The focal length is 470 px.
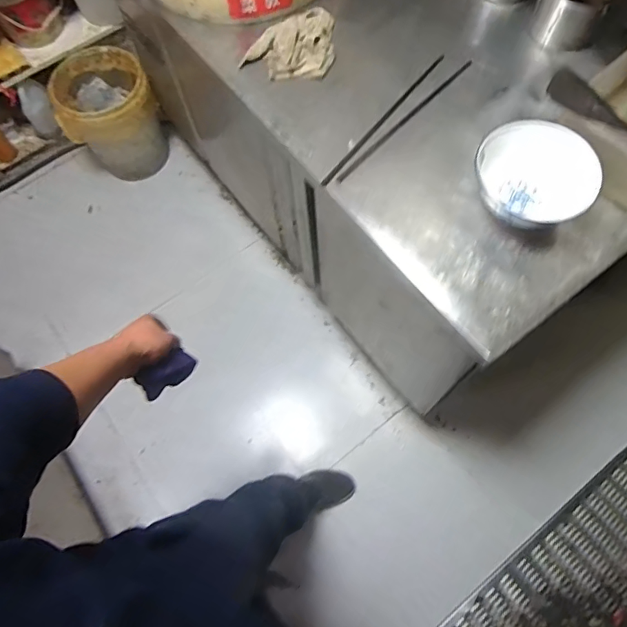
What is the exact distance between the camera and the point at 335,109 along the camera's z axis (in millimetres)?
952

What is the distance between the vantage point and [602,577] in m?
1.318

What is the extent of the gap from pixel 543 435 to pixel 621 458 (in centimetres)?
23.5

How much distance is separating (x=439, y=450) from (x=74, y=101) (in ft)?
5.594

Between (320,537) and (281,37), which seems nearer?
(281,37)

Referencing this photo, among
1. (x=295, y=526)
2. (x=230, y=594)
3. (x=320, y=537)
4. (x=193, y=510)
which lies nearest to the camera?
(x=230, y=594)

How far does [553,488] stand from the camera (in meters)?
1.403

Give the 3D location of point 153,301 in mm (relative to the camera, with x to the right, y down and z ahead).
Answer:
(-579, -44, 1716)

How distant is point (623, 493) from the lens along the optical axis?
4.587 ft

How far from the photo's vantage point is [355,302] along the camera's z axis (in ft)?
3.996

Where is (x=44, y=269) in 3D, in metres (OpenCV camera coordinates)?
(-1.025, -0.169, 1.800)

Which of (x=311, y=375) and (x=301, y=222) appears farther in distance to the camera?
(x=311, y=375)

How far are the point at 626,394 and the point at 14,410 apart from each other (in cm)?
164.7

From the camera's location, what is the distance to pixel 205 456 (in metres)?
1.531

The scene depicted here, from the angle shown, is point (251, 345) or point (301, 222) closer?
point (301, 222)

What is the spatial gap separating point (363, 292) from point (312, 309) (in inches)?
22.42

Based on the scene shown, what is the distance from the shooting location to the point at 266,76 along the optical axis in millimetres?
989

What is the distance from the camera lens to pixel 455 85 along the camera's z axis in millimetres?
947

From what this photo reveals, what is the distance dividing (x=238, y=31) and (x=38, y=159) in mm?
1341

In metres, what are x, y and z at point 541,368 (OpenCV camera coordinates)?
(0.725, 0.177, 1.506)

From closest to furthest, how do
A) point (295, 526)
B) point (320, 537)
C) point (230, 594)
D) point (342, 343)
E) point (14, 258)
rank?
point (230, 594), point (295, 526), point (320, 537), point (342, 343), point (14, 258)

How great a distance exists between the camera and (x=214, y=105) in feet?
5.320

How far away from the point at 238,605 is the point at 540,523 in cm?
117.6
